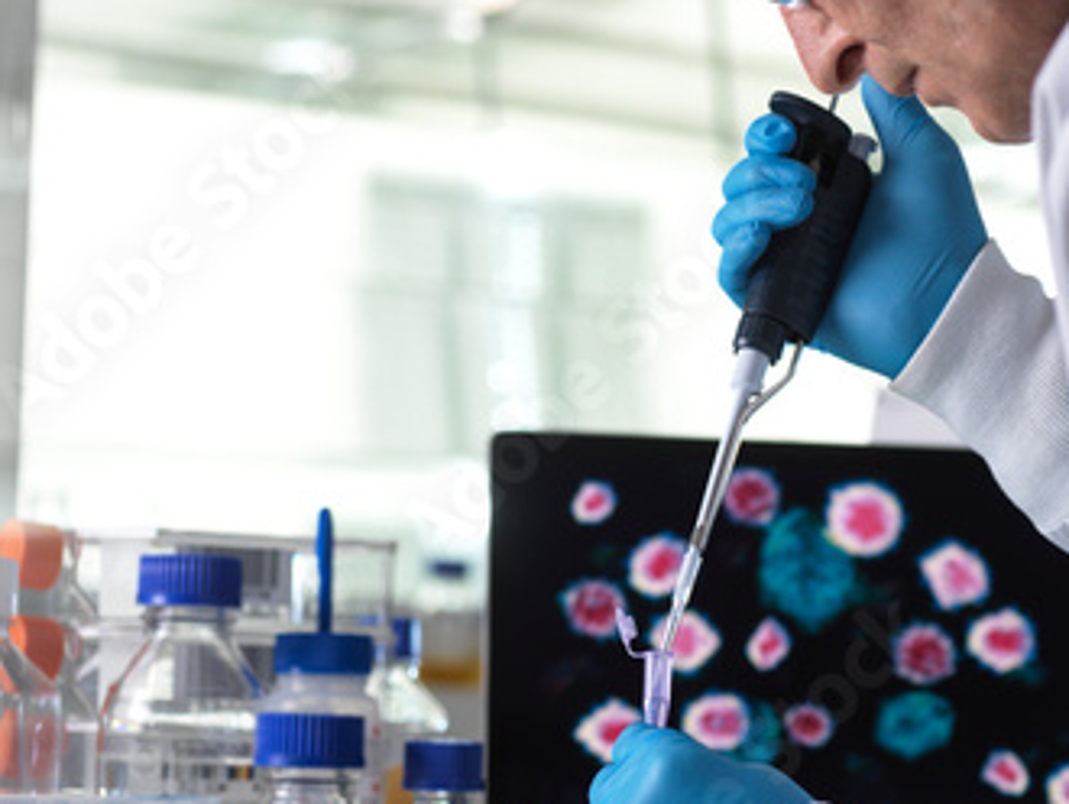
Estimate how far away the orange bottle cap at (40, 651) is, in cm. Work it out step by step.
Endpoints: (12, 618), (62, 668)
Actual span ≈ 4.9 cm
Span in pixels = √((62 - 12)² + (668 - 618)²) = 71 px
Focal length ≈ 1800 px
Depth = focal length × actual span / span in pixels = 1800 × 4.9 / 71 = 124.2 cm
